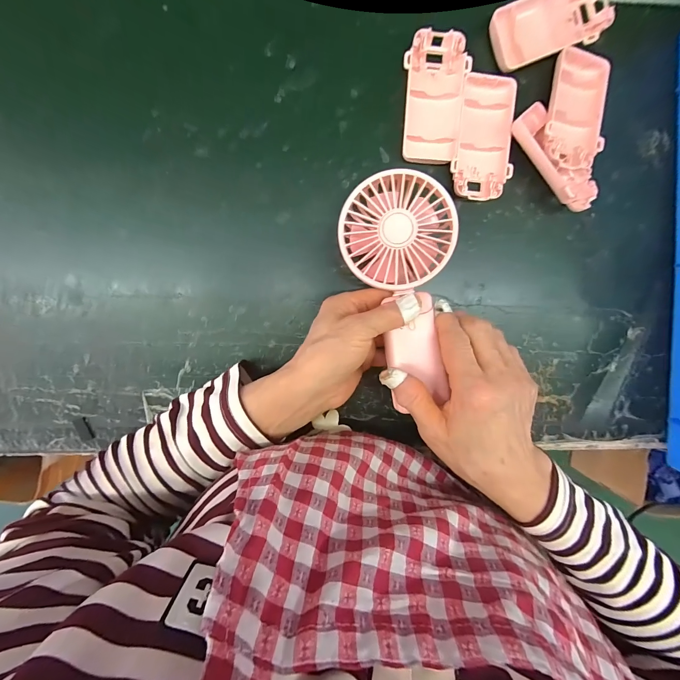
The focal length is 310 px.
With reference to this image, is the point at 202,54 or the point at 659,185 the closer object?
the point at 202,54

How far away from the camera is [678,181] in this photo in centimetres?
28.4

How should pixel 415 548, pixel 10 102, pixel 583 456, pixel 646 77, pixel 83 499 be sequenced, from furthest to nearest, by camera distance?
1. pixel 583 456
2. pixel 646 77
3. pixel 10 102
4. pixel 83 499
5. pixel 415 548

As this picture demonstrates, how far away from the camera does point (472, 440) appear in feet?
0.667

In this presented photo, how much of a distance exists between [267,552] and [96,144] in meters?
0.324

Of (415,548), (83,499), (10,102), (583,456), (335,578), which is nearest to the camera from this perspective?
(335,578)

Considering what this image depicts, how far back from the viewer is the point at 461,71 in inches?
10.04

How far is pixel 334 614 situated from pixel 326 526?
42 millimetres

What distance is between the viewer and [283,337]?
0.289 m

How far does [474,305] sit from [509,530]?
183 millimetres

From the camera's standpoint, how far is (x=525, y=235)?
289mm

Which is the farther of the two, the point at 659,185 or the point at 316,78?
the point at 659,185

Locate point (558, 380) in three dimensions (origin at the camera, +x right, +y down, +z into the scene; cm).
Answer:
(21.5, 4.0, 31.0)

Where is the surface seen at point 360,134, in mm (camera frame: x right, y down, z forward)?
(18, -177, 271)

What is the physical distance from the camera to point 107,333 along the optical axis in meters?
0.281

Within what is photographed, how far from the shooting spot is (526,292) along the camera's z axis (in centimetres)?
29.8

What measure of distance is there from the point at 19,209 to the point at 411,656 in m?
0.396

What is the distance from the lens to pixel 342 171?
0.272 metres

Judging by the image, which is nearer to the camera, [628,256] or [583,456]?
[628,256]

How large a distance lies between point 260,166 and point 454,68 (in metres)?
0.179

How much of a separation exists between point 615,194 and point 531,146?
0.338ft

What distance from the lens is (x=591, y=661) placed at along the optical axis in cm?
16.0

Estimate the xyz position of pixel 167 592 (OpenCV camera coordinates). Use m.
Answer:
(-0.075, 0.109, 0.136)
